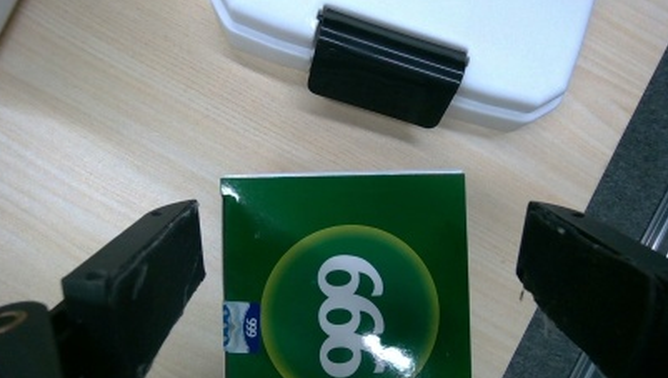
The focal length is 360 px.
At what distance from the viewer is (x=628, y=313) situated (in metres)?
0.06

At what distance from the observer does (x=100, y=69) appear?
182 mm

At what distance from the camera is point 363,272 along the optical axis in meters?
0.11

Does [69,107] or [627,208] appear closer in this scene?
[69,107]

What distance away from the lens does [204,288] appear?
180 millimetres

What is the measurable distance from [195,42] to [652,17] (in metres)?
0.25

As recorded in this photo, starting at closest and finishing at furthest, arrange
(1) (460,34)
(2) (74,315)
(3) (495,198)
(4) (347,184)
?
(2) (74,315), (4) (347,184), (1) (460,34), (3) (495,198)

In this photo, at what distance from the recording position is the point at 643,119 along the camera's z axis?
917 millimetres

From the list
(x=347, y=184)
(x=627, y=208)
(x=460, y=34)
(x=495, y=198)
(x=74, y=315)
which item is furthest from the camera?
(x=627, y=208)

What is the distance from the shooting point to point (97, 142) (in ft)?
0.59

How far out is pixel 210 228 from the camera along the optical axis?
182mm

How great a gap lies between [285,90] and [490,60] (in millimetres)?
100

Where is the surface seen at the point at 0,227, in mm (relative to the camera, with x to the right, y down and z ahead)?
(-165, 19, 175)

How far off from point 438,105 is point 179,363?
0.586 ft

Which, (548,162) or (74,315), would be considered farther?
(548,162)

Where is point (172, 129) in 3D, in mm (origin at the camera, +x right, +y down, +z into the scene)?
(-82, -31, 183)

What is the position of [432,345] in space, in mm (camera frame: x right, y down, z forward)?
(30, 48, 111)

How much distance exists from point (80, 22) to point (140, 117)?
58 millimetres

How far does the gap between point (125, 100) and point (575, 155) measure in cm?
23.9

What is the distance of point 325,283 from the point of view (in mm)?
109

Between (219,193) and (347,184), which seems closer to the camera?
(347,184)

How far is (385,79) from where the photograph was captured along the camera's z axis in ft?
0.55

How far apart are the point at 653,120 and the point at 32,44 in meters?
1.21
